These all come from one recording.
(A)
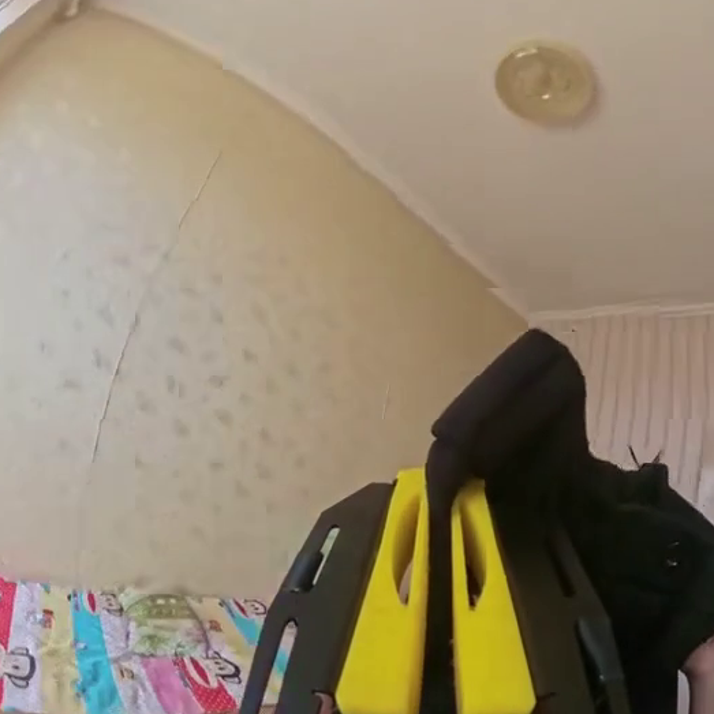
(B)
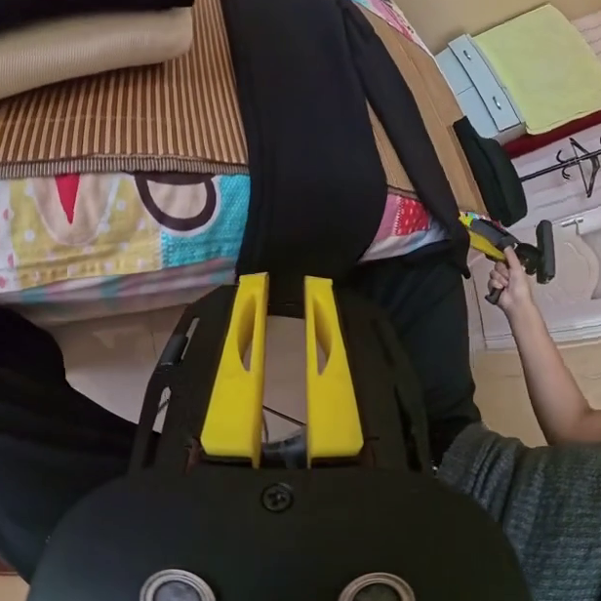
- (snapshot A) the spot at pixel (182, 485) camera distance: 1.53 m.
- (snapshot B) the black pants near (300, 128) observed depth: 0.27 m.
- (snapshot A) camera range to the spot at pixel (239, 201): 1.92 m.
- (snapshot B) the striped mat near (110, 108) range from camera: 0.17 m.
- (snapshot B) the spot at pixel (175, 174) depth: 0.20 m.
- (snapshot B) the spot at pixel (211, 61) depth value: 0.24 m.
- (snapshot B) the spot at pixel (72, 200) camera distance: 0.16 m.
